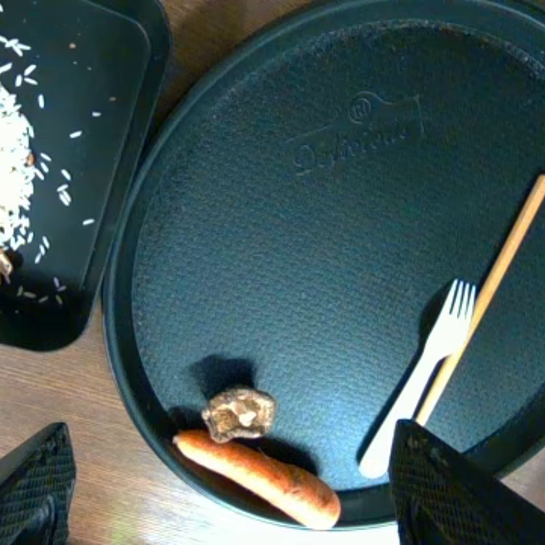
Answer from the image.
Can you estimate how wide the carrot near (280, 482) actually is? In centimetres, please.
2.5 cm
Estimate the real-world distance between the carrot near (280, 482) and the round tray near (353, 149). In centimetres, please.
22.3 cm
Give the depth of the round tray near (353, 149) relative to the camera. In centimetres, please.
29.2 cm
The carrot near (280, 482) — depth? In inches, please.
13.1 in
